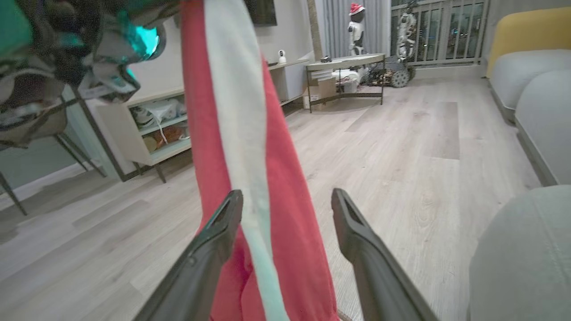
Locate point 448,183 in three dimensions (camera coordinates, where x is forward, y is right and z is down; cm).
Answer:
(98.2, 72.6, 10.3)

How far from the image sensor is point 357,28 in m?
3.143

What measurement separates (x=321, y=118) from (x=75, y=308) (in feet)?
6.606

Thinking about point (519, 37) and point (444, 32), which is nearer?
point (519, 37)

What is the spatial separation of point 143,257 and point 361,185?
97.7cm

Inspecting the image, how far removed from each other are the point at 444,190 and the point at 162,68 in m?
1.903

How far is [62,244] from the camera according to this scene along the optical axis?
1.020 m

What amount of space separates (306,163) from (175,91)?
0.988 metres

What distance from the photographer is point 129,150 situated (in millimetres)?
1485

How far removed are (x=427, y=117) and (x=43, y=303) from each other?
2.400 meters

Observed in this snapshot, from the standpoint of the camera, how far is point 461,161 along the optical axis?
1123 mm

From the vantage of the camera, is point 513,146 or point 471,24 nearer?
point 513,146

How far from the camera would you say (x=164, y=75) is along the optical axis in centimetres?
164.9

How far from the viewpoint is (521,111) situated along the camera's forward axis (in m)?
1.184

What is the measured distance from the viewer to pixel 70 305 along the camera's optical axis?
708 millimetres

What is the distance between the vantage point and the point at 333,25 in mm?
3400

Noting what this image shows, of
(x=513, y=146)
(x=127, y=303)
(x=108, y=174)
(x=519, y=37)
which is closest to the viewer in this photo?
(x=127, y=303)

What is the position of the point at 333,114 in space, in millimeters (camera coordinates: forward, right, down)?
(2262, 486, -463)

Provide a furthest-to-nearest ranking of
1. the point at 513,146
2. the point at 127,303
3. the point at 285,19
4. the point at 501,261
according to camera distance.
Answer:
the point at 285,19 → the point at 513,146 → the point at 127,303 → the point at 501,261

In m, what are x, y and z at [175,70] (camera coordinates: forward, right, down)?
(1.696, -0.836, -0.689)

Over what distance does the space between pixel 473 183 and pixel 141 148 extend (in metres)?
1.787

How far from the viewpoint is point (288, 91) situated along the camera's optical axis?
2350mm

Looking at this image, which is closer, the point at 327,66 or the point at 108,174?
the point at 108,174
